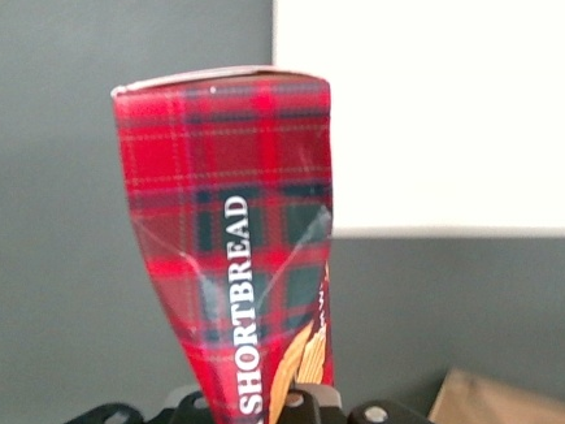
the spot at (327,14) / the box at pixel (234,238) distance	344 mm
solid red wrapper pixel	not found
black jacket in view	no
